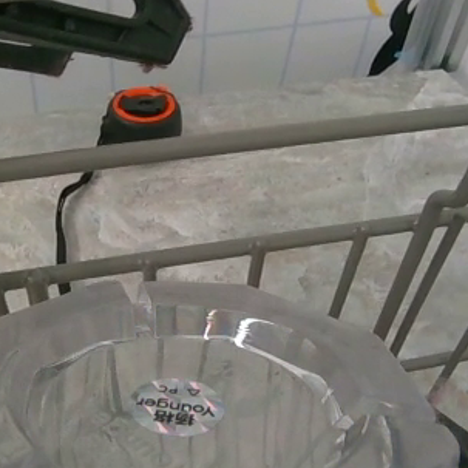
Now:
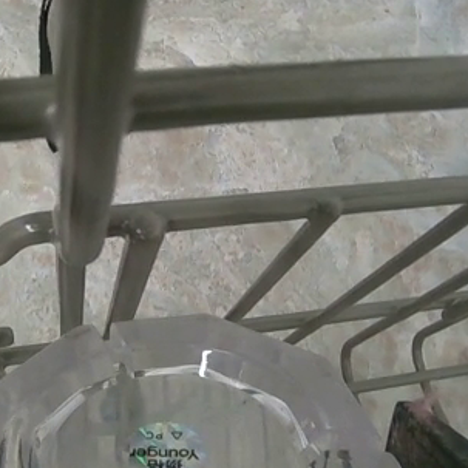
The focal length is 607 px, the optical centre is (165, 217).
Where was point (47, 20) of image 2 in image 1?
[61, 214]
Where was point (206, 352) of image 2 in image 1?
moved
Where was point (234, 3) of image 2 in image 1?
[211, 187]
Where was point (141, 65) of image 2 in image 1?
[136, 238]
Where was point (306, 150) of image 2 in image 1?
[275, 290]
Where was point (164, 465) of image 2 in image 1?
moved
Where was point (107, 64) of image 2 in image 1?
moved
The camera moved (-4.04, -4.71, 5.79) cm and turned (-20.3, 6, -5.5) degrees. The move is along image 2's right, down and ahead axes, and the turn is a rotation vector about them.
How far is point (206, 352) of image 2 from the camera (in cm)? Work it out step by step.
Same point in image 1: it moved, so can't triangulate
Estimated depth ≈ 10.1 cm
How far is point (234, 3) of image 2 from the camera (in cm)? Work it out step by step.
Same point in image 1: (211, 187)
Lens distortion: small
With the camera's turn undone = (211, 187) rotated by (20.3, -6, 5.5) degrees = (162, -40)
Disparity in x = 162 − 234 = -72 px
Pixels from centre = 162 − 165 = -3 px
Depth = (focal length × move right − pixels from centre × move ahead) / disparity = (607 × (-4.04) − (-3) × 5.79) / (-72) = (-2452.28 − (-17.37)) / (-72) = -2434.91 / (-72) = 33.8 cm
